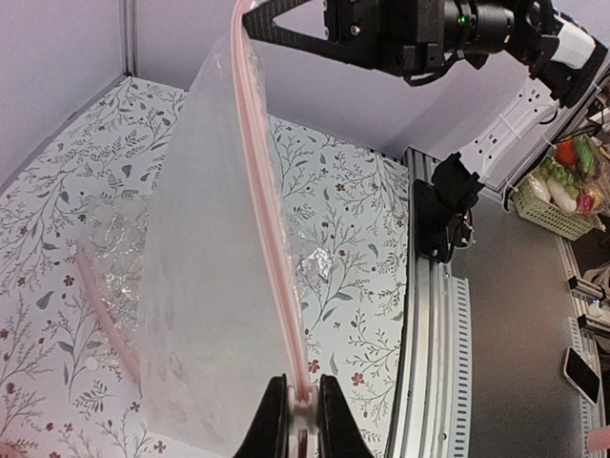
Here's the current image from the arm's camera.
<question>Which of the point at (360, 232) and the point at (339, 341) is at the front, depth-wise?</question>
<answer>the point at (339, 341)</answer>
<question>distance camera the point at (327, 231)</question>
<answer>around 52.8cm</answer>
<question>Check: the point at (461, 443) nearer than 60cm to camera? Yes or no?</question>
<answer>yes</answer>
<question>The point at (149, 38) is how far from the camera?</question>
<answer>around 63.9cm</answer>
